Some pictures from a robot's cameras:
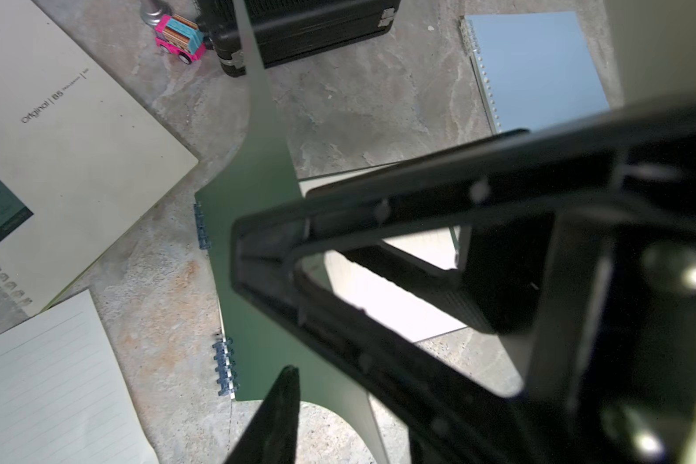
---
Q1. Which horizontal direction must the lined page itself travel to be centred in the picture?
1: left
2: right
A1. 2

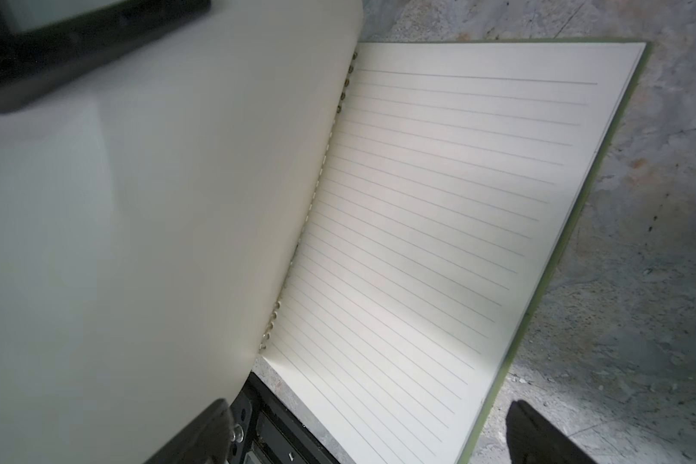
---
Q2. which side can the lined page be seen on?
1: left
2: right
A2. 2

